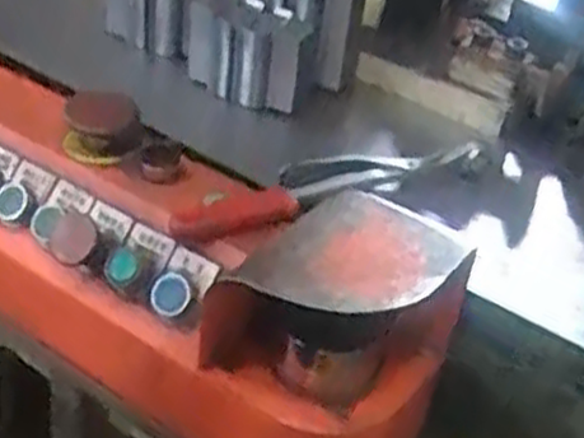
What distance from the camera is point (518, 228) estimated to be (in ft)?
2.192

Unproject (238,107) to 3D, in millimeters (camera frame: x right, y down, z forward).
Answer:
(-43, -88, 735)

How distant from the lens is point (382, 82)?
2.706 feet

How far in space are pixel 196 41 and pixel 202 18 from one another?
0.063 feet

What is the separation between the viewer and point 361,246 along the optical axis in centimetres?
59.9

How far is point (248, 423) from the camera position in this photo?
0.599 metres

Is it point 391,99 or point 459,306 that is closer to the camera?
point 459,306

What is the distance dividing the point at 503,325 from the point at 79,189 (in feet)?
1.010

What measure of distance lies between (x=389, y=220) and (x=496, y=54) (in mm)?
206

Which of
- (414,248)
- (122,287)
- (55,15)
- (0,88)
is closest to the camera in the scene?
(414,248)

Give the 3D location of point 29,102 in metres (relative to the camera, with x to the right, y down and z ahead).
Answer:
(-0.210, -0.093, 0.734)

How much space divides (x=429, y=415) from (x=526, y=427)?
11.3cm

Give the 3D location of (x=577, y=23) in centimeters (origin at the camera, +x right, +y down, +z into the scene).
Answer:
(23.4, -16.0, 77.7)

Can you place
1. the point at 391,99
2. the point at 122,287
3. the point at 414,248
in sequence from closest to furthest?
the point at 414,248 → the point at 122,287 → the point at 391,99

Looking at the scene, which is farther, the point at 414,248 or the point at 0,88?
the point at 0,88

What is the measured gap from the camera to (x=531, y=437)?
2.333 ft

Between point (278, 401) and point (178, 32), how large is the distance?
334 mm

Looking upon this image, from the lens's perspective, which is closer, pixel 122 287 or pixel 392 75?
pixel 122 287

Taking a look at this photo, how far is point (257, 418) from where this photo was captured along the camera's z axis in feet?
1.947

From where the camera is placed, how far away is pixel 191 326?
595 millimetres

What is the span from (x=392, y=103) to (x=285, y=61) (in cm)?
12.4

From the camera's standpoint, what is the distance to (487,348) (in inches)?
25.92

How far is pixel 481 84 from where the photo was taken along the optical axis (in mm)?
756
